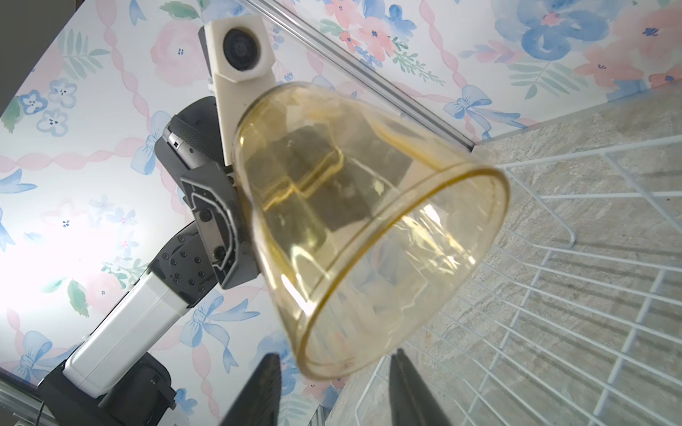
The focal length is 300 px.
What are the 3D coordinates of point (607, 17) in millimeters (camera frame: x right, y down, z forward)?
(308, -212, 345)

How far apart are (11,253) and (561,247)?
102.8cm

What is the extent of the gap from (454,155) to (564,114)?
1.883ft

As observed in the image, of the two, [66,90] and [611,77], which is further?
[66,90]

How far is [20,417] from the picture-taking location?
2.162 ft

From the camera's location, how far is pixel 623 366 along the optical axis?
0.263 meters

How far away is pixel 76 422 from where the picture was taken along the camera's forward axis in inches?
13.39

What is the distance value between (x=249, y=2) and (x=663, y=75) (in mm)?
775

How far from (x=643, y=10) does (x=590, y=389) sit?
0.366m

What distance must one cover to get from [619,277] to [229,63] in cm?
38.3

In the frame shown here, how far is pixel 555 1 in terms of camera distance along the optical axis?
1.184 feet

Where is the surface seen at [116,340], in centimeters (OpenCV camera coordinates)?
(-24.0, 12.7, 32.3)

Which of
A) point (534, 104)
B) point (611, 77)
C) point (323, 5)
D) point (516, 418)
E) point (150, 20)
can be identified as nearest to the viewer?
point (516, 418)

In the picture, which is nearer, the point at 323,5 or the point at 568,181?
the point at 568,181

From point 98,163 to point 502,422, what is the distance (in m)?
0.846

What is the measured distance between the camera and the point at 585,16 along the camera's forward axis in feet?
1.170

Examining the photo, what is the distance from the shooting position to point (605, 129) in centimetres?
39.9

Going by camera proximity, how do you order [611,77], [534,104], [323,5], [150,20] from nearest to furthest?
[611,77] < [534,104] < [323,5] < [150,20]

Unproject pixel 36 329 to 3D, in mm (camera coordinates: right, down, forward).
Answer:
(-684, 244, 668)

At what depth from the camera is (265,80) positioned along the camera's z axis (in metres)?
0.187

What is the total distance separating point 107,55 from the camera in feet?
2.150

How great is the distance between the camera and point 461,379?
0.411 meters

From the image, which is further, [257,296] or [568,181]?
[257,296]
